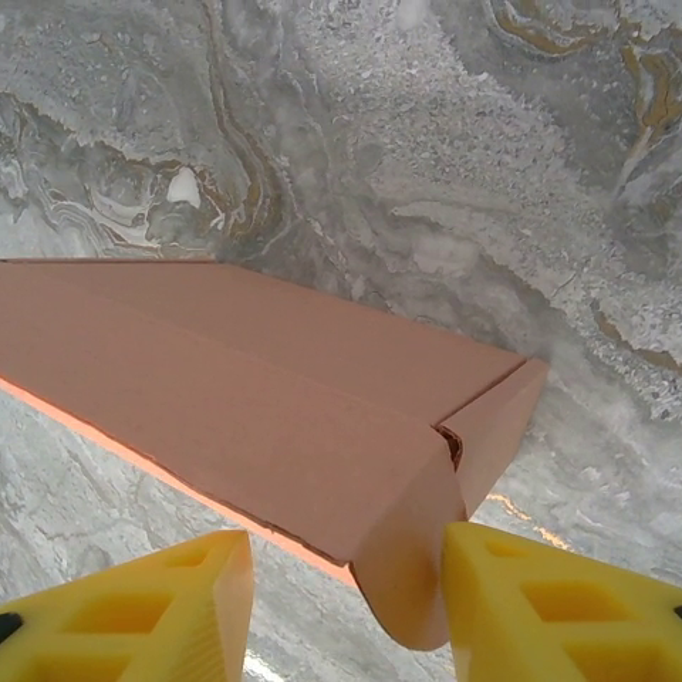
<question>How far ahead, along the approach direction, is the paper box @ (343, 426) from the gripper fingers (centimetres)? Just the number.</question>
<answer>2</answer>
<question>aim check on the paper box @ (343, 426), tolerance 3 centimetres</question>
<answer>yes</answer>
